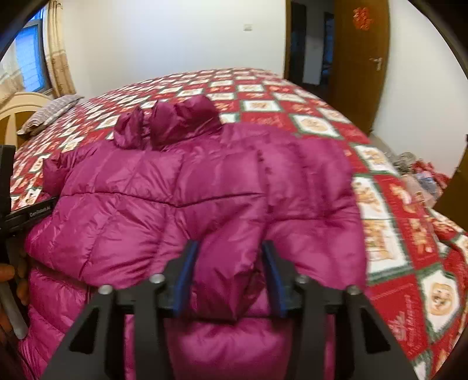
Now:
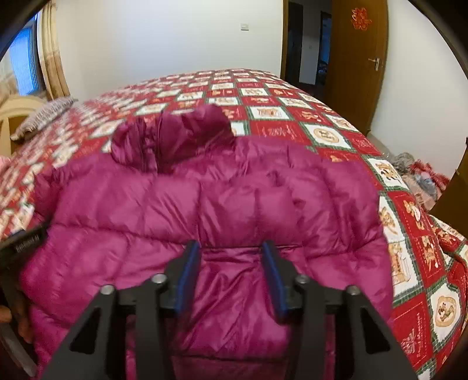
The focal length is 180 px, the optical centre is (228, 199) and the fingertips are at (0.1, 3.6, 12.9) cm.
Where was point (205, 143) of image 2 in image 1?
[195, 129]
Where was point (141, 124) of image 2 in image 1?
[139, 112]
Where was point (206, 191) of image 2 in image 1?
[187, 161]
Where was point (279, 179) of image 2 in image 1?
[254, 153]
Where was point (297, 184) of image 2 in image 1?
[269, 155]
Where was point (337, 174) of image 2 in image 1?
[310, 149]
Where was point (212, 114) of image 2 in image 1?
[202, 103]
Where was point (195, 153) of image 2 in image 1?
[186, 137]
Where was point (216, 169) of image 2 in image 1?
[201, 148]
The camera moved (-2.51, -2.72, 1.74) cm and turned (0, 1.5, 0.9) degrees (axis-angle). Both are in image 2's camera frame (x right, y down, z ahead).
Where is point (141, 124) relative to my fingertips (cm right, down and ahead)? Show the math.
Match in image 1: (139, 112)
Lens distortion: too large to triangulate
Estimated depth: about 18.2 cm
Right of the camera: about -10.4 cm
Down from the camera: about -8.9 cm
Offset = (right, down, depth) - fingertips = (-10.4, -8.9, 18.2) - (0.1, 3.6, 12.9) = (-10.5, -12.5, 5.3) cm
Would the fingertips close on that exact spot? no
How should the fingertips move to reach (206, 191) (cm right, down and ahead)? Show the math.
Match in image 1: (187, 161)
Lens distortion: small
Corrected for the turn = (187, 161) rotated by (0, -1.5, -0.9) degrees = (181, 161)
Shift in y = 161 - 191 = -30 px
Pixels from centre = 161 - 199 = -38 px
Depth = (focal length * move down - pixels from centre * move ahead) / shift = (180 * (-2.72) - (-38) * 1.74) / (-30) = (-489.6 - (-66.12)) / (-30) = -423.48 / (-30) = 14.1 cm
Right of the camera = (x - centre x) * depth / focal length = (206 - 228) * 14.1 / 180 = -1.7 cm
Down from the camera = (y - centre y) * depth / focal length = (191 - 199) * 14.1 / 180 = -0.6 cm
Offset = (right, down, depth) - fingertips = (-1.7, -0.6, 14.1) - (0.1, 3.6, 12.9) = (-1.8, -4.2, 1.2) cm
Would the fingertips close on that exact spot? no
